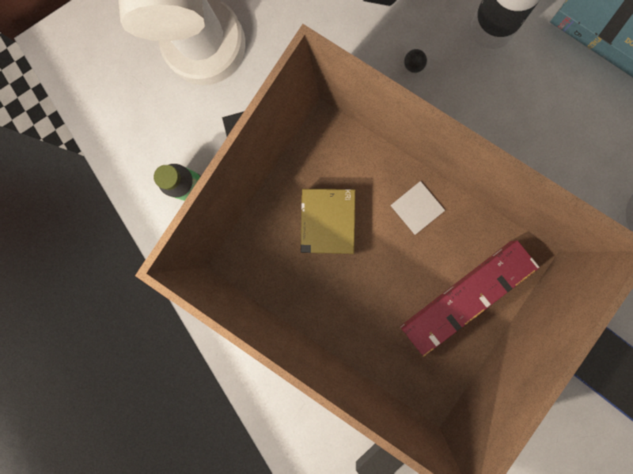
**Depth ordering question: the tile located at (417,208) in front of point (468,163) relative to the camera?**
No

**Depth ordering question: the bottle located at (176,180) in front of point (191,362) relative to the camera?**
Yes

**distance camera point (298,322)
Reply in plain English.**
Roughly 733 millimeters.

**how far is it the tile located at (417,208) to the box located at (469,297)
Reply in plain English.**
approx 137 millimeters

**Need depth of the box located at (469,297) from the camera. Reply in plain English.**
It's 683 millimeters away.

**Give me the direct distance from point (623,322) to point (298,322). Reply in plain English.**
Best guess: 431 millimeters.

**Determine whether point (411,338) is positioned at a distance of less than 1000 millimeters from the camera.**
Yes

**I'd like to know the distance between the bottle located at (176,180) and point (468,163). Reply in plain English.**
Straight line: 347 millimeters.

